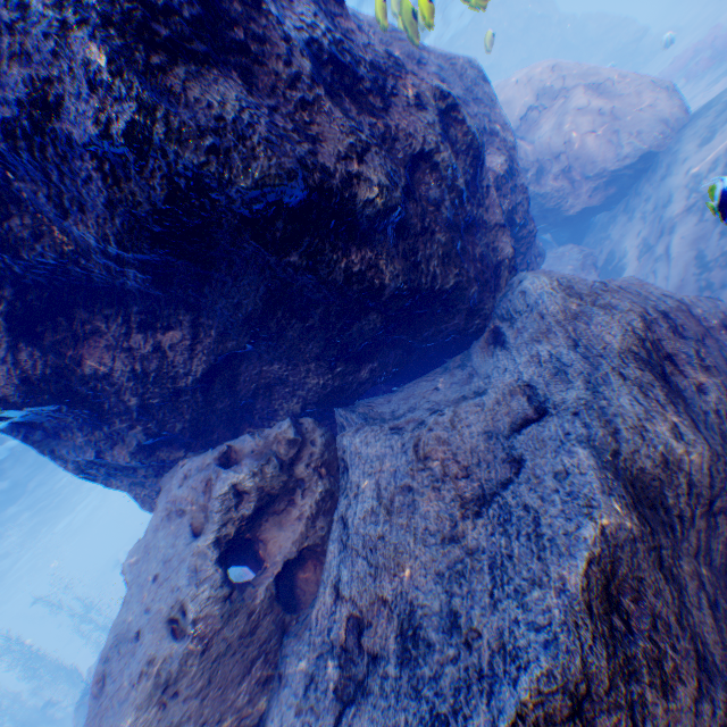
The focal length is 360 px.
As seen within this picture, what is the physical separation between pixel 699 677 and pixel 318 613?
284 cm

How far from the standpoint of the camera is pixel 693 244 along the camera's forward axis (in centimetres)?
722

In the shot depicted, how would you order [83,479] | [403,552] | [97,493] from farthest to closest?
[97,493]
[83,479]
[403,552]

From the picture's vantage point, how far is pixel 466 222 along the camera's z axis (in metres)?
4.29

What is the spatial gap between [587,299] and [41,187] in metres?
5.00

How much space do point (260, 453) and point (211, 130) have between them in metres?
3.26

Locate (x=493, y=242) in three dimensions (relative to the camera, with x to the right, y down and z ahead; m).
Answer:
(1.82, -1.69, 5.09)

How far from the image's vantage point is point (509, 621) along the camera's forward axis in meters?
2.29

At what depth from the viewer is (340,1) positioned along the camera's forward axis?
3.64 metres

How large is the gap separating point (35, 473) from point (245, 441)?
26740 millimetres

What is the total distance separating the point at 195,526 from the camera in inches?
157

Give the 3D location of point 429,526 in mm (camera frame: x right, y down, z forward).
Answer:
(594, 1457, 3248)

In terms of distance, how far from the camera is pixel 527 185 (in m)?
10.1

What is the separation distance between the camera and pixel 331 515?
13.9 ft

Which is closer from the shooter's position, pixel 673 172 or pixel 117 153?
pixel 117 153

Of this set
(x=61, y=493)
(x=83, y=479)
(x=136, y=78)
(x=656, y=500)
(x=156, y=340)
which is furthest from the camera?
(x=83, y=479)

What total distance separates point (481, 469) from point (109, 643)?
172 inches

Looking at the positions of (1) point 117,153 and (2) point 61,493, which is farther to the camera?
(2) point 61,493

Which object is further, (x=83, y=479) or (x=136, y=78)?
(x=83, y=479)

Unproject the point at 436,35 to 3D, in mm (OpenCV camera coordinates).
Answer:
(5285, -23638, 26219)

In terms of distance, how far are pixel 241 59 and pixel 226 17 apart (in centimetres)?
23

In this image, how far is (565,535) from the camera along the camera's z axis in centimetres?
242

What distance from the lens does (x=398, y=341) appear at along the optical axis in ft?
17.4
